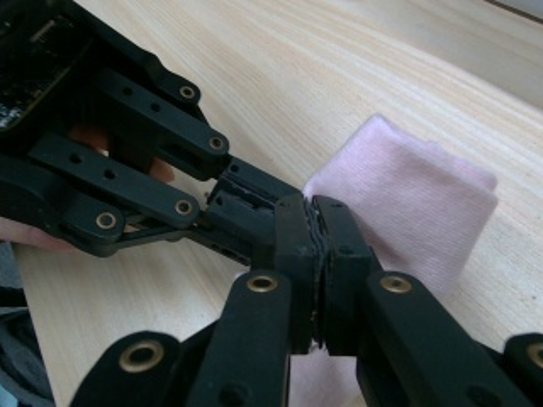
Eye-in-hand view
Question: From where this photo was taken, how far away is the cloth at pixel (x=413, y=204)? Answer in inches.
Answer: Approximately 3in.

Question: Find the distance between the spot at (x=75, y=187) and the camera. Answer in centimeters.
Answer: Approximately 11cm.

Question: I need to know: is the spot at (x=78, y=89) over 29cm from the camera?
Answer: No.

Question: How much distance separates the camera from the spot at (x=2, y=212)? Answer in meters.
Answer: Approximately 0.10m.

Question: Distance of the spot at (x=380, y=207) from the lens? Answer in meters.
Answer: Approximately 0.09m.

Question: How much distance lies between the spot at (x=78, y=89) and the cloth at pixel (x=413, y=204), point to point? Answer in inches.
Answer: Approximately 4in.

